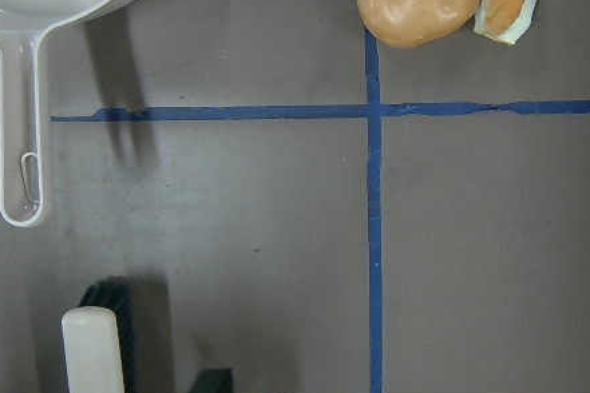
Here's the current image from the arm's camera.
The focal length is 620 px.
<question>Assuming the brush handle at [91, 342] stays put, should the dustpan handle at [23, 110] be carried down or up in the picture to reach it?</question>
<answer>down</answer>
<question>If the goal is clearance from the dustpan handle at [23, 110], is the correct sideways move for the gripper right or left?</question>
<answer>right</answer>
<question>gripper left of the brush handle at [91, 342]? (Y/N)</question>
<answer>N</answer>
